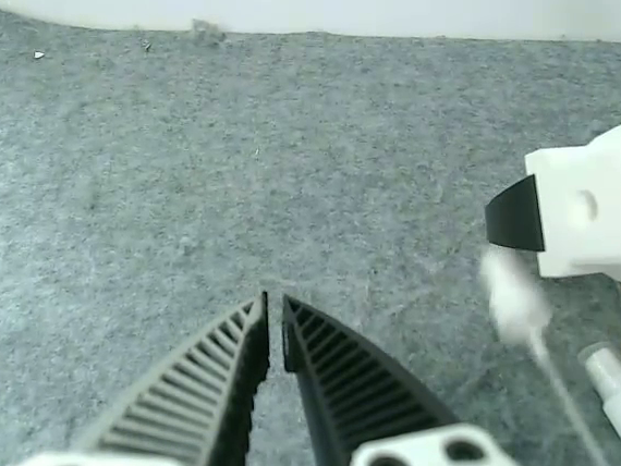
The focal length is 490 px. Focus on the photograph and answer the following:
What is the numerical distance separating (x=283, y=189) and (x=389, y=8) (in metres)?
0.189

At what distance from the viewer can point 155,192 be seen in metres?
0.282

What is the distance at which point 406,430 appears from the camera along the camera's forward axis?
0.083 meters

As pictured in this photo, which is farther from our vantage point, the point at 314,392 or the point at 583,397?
the point at 583,397

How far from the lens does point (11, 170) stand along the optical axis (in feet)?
0.991

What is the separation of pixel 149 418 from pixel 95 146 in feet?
0.853

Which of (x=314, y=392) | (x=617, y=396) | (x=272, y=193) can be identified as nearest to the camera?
(x=314, y=392)

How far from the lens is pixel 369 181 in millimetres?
274

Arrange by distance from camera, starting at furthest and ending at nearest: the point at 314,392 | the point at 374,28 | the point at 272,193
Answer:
the point at 374,28, the point at 272,193, the point at 314,392

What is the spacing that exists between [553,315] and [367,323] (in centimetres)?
8.6

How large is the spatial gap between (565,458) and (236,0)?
14.45 inches

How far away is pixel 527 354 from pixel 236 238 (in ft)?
0.495

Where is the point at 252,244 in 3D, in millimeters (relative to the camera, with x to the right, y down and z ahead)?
(-31, 6, 258)

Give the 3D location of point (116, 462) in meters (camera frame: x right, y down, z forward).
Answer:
(-0.028, 0.033, 0.073)

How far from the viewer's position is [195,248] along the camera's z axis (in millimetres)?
259

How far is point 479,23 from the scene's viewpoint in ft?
1.203

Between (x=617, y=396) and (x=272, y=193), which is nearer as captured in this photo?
(x=617, y=396)

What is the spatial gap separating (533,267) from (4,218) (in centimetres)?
28.6

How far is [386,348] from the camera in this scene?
22.3 centimetres

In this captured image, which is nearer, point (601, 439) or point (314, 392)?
point (314, 392)

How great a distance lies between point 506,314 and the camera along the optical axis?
22.8cm

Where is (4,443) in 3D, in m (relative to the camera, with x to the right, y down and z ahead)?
(-0.131, 0.090, 0.214)

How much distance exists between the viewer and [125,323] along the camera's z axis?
240 millimetres
